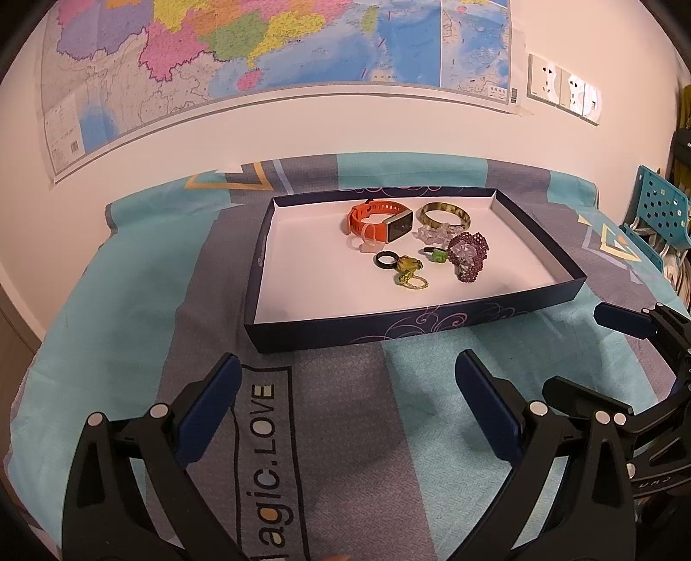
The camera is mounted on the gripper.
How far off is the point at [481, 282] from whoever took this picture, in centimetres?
The depth is 22.1 centimetres.
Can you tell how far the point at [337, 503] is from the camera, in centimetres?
Somewhere near 10.2 centimetres.
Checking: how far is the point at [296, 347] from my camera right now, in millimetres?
That's 173 millimetres.
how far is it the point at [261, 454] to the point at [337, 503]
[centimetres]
Looks like 5.1 centimetres.
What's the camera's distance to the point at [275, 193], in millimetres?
It's roughly 379 millimetres from the lens.
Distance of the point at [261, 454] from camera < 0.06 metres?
No.
